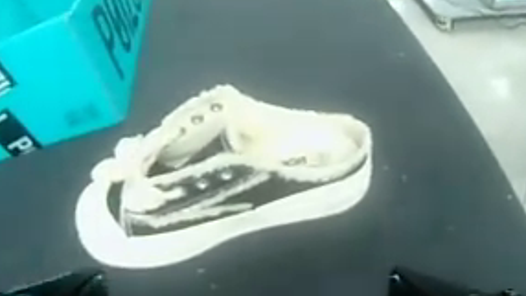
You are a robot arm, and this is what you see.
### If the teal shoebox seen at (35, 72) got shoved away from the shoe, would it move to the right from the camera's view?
No.

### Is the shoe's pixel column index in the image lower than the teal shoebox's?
No.

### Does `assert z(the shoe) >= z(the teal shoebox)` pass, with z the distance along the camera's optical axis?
No.

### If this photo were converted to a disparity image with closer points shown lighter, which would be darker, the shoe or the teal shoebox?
The teal shoebox.

